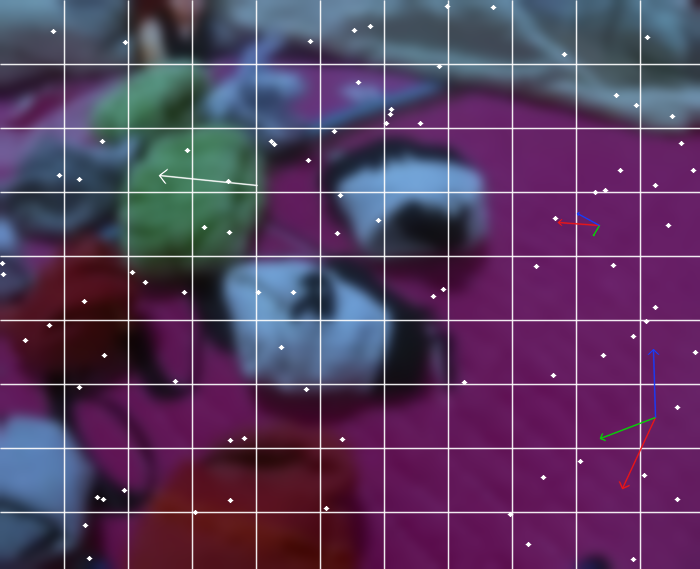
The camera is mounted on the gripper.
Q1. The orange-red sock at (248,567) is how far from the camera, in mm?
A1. The orange-red sock at (248,567) lies at roughly 134 mm from the camera.

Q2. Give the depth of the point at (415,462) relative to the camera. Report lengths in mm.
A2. The range from the camera to the point at (415,462) is 199 mm.

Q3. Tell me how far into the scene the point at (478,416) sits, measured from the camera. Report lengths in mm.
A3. Seen from the camera, the point at (478,416) lies at a depth of 213 mm.

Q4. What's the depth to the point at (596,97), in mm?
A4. From the viewpoint of this photo, the point at (596,97) is 393 mm away.

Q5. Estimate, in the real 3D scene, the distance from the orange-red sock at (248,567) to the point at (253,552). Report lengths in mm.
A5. The direct distance between the orange-red sock at (248,567) and the point at (253,552) works out to 5 mm.

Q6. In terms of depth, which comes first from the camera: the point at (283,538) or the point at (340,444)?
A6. Of the point at (340,444) and the point at (283,538), the one nearer the lens is the point at (283,538).

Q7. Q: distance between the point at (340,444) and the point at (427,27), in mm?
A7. Straight-line distance, the point at (340,444) to the point at (427,27): 365 mm.

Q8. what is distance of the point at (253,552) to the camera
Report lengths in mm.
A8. The camera sees the point at (253,552) at a depth of 137 mm.

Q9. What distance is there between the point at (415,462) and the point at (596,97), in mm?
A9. A string stretched from the point at (415,462) to the point at (596,97) would measure 336 mm.

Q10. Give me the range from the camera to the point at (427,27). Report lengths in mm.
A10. The range from the camera to the point at (427,27) is 417 mm.

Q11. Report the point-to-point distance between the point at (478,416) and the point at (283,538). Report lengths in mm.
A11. The Euclidean distance from the point at (478,416) to the point at (283,538) measures 101 mm.

